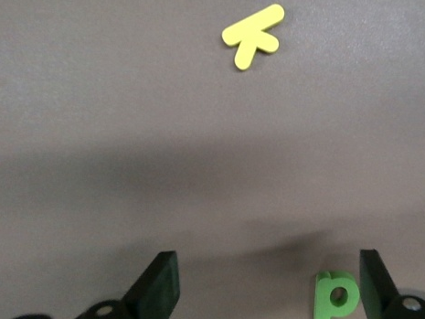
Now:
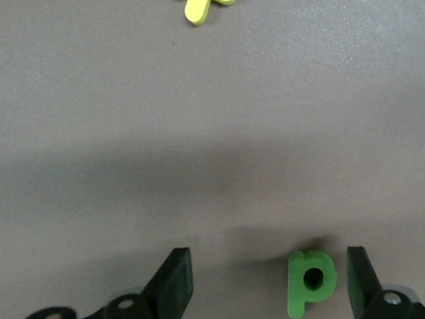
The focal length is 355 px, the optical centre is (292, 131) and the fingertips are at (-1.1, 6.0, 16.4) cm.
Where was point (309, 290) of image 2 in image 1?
[335, 306]
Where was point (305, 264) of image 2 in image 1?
[331, 284]
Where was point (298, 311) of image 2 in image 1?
out of view
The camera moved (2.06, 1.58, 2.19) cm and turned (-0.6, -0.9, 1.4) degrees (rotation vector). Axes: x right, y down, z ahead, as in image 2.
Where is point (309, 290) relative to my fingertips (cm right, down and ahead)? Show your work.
Match in image 1: (335, 306)
Lens distortion: small
Without the rotation = (335, 306) rotated by (0.6, 0.9, -1.4) degrees = (345, 301)
Disparity in x = 345 - 309 = 36 px
Pixels from centre = 345 - 292 = 53 px
Depth = (focal length * move right - pixels from centre * move ahead) / disparity = (355 * 2.06 - 53 * 2.19) / 36 = (731.3 - 116.07) / 36 = 615.23 / 36 = 17.1 cm
Right of the camera = (x - centre x) * depth / focal length = (309 - 292) * 17.1 / 355 = 0.8 cm
Down from the camera = (y - centre y) * depth / focal length = (290 - 131) * 17.1 / 355 = 7.7 cm
Offset = (right, down, depth) - fingertips = (0.8, 7.7, 17.1) - (-1.1, 6.0, 16.4) = (1.9, 1.7, 0.7) cm
Between the fingers? no
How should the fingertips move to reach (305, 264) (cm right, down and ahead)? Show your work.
Match in image 1: (331, 284)
Lens distortion: small
Without the rotation = (331, 284) rotated by (0.6, 0.9, -1.4) degrees = (340, 279)
Disparity in x = 340 - 305 = 35 px
Pixels from centre = 340 - 292 = 48 px
Depth = (focal length * move right - pixels from centre * move ahead) / disparity = (355 * 2.06 - 48 * 2.19) / 35 = (731.3 - 105.12) / 35 = 626.18 / 35 = 17.9 cm
Right of the camera = (x - centre x) * depth / focal length = (305 - 292) * 17.9 / 355 = 0.7 cm
Down from the camera = (y - centre y) * depth / focal length = (264 - 131) * 17.9 / 355 = 6.7 cm
Offset = (right, down, depth) - fingertips = (0.7, 6.7, 17.9) - (-1.1, 6.0, 16.4) = (1.8, 0.7, 1.5) cm
Between the fingers? maybe
